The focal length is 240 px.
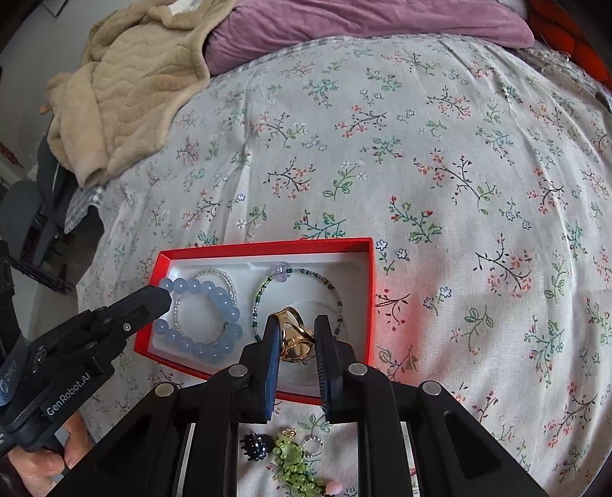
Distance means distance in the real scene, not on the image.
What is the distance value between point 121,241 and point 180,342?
344 mm

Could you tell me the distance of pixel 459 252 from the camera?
162 mm

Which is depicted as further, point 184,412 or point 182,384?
point 182,384

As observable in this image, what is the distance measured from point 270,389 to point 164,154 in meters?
0.447

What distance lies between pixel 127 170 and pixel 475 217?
0.639 m

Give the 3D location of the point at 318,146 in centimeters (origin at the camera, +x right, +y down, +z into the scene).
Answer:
(1.4, -11.4, 25.3)

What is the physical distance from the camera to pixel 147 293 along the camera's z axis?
0.443 ft

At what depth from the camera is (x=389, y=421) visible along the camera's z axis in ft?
0.170

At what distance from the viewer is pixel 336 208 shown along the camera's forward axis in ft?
0.712

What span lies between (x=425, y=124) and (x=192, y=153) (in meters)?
0.334

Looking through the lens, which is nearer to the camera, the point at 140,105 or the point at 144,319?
the point at 144,319

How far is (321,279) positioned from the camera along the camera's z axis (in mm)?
155

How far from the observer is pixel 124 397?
0.646 ft

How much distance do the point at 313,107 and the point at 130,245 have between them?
364mm

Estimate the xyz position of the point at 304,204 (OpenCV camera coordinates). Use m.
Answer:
(-0.002, -0.042, 0.229)

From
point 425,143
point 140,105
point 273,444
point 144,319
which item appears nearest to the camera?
point 144,319

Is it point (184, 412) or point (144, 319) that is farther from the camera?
point (144, 319)

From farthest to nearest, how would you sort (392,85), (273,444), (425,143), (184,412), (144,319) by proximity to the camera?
1. (392,85)
2. (425,143)
3. (273,444)
4. (144,319)
5. (184,412)

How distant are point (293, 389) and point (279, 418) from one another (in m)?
0.060

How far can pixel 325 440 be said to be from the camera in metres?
0.136

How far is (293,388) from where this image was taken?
0.402ft

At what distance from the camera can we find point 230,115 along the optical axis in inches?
12.42

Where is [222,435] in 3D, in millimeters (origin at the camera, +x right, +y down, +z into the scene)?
(-21, 48, 46)
